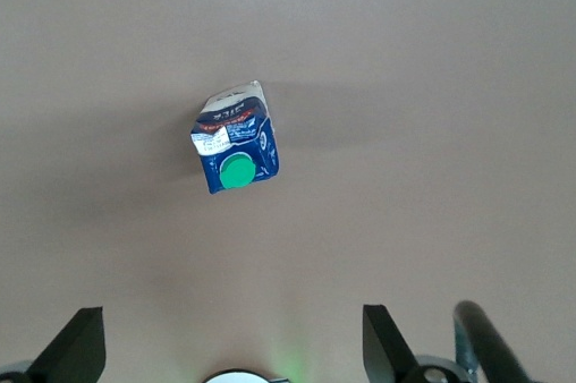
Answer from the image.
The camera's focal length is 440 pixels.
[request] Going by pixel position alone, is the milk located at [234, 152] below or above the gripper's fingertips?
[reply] In the photo, the milk located at [234, 152] is above the gripper's fingertips.
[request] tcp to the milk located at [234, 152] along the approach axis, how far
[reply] I'd say 25.3 cm.
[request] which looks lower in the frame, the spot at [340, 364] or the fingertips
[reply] In the frame, the spot at [340, 364] appears lower than the fingertips.
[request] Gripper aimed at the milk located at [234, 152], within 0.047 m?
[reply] Yep.
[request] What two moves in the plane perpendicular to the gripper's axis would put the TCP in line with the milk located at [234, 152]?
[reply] Shift 1.3 cm left and 3.2 cm up.
